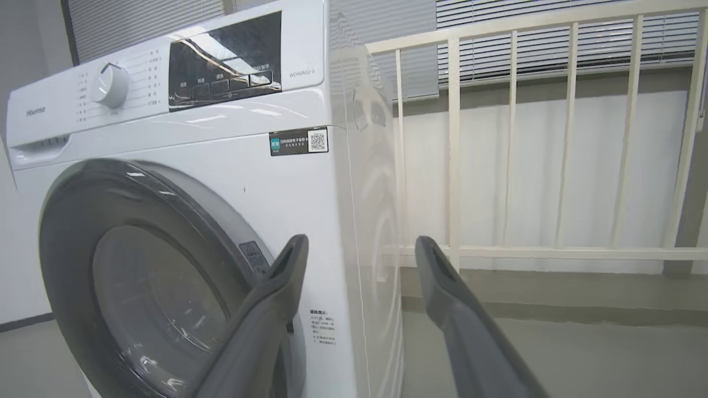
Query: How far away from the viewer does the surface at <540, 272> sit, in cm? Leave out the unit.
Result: 113.7
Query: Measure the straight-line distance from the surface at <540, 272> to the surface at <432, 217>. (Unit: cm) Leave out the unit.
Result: 53.2
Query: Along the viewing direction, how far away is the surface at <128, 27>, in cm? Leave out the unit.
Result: 116.9
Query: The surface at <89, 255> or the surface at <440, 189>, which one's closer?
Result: surface at <89, 255>
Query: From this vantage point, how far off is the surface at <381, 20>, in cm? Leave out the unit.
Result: 95.4
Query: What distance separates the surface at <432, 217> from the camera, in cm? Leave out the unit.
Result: 107.6
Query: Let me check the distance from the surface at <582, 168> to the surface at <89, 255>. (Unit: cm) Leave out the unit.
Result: 129.4
